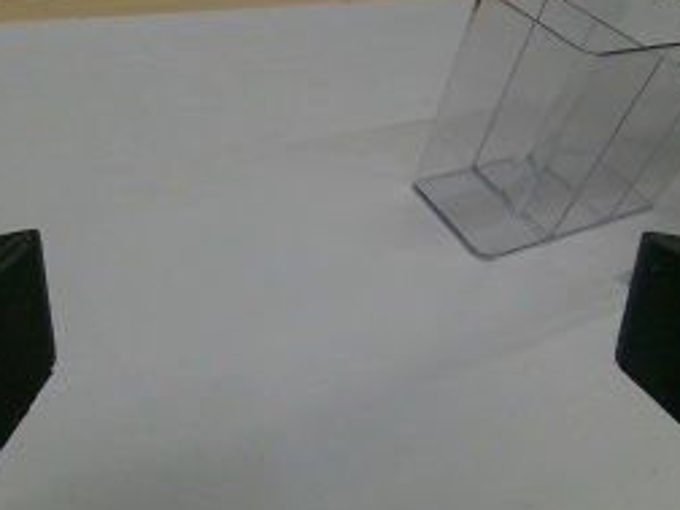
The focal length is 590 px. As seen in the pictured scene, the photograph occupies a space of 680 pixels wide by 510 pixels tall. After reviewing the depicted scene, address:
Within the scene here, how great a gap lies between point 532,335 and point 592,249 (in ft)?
0.24

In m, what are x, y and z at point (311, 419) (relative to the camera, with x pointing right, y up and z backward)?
(-0.010, -0.056, -0.199)

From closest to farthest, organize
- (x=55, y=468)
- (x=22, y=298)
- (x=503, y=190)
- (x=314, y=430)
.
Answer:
1. (x=22, y=298)
2. (x=55, y=468)
3. (x=314, y=430)
4. (x=503, y=190)

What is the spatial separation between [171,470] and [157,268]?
85 mm

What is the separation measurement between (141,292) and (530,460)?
0.501 feet

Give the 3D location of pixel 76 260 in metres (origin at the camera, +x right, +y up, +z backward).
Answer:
(-0.105, -0.002, -0.226)

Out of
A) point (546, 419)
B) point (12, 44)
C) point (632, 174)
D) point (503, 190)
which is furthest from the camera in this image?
point (12, 44)

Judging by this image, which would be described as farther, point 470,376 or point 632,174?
point 632,174

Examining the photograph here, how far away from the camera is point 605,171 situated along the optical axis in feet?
0.89

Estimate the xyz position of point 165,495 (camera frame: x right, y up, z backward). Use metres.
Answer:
(-0.052, -0.072, -0.172)

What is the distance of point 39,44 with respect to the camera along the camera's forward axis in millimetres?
331

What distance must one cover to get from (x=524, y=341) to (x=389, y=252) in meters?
0.07

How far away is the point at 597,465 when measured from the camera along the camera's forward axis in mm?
209

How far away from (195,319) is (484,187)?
5.52 inches

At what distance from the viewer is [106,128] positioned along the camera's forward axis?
288 millimetres

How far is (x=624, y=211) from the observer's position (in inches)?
12.43

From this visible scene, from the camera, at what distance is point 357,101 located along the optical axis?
1.150ft

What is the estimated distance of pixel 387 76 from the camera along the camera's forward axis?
1.241 feet

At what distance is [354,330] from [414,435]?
0.05m

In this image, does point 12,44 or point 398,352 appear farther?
point 12,44

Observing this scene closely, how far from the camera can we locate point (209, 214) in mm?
259

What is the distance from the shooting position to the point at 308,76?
361 mm

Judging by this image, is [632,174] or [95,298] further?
[632,174]
